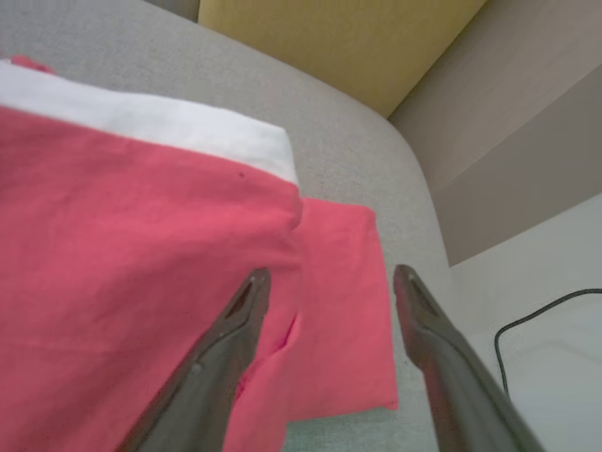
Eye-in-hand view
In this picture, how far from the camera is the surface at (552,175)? Roughly 38.9 centimeters from the viewpoint.
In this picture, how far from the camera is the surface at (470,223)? Roughly 47.9 centimeters from the viewpoint.
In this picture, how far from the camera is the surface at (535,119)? Roughly 31.4 centimeters from the viewpoint.
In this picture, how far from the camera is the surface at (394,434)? Roughly 18.4 centimeters from the viewpoint.
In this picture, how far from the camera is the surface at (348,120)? Roughly 36.2 centimeters from the viewpoint.
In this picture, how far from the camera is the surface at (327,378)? Roughly 16.7 centimeters from the viewpoint.
